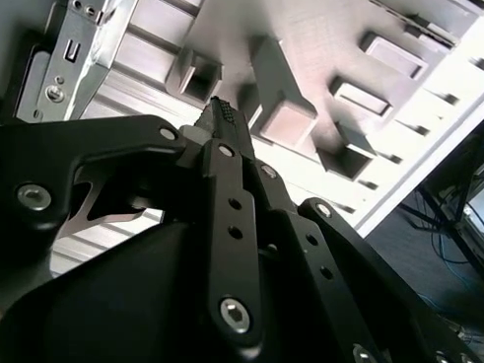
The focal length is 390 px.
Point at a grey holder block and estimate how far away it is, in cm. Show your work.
Location: (376, 46)
Edge pixels: (363, 39), (423, 72)
Size in the image = √((423 − 363)² + (72 − 39)²) = 68 px
True size ≈ 6.2 cm
Depth = focal length × true size / size in the image = 390 × 6.2 / 68 = 35.6 cm
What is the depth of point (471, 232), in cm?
114.4
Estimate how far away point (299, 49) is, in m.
0.353
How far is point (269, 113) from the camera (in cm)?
23.9
